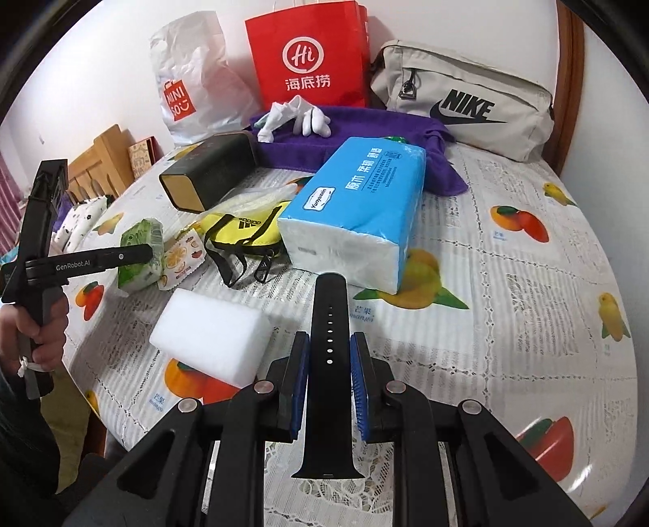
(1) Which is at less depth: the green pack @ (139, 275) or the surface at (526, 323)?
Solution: surface at (526, 323)
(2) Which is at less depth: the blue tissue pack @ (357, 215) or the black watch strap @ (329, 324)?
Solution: black watch strap
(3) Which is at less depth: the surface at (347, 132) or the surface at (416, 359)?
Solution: surface at (416, 359)
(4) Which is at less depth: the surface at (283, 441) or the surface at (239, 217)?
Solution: surface at (283, 441)
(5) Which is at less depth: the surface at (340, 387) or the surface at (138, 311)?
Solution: surface at (340, 387)
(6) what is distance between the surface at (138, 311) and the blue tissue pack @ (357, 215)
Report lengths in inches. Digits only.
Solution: 8.9
